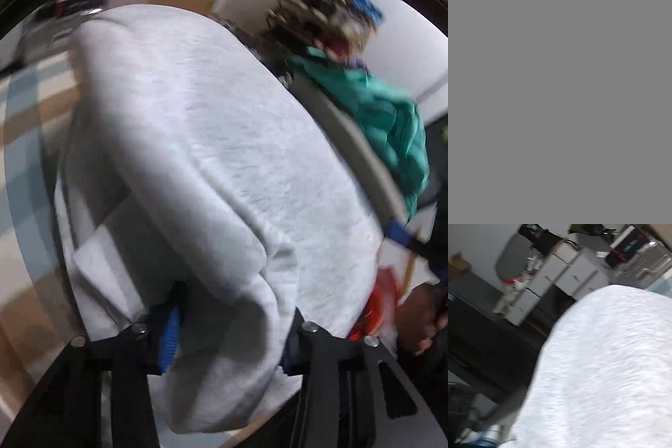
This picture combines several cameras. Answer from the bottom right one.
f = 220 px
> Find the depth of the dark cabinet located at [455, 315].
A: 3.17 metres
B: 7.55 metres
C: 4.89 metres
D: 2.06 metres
D
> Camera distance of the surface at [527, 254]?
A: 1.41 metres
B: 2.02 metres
B
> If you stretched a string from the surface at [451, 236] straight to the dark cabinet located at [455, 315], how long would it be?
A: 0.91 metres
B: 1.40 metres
A
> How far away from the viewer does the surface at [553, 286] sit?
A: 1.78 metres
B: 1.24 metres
A
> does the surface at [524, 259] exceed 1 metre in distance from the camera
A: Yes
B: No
A
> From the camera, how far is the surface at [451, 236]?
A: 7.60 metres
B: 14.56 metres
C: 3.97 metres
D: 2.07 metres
D
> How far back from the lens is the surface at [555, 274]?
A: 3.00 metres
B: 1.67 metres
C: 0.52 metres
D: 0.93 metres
B
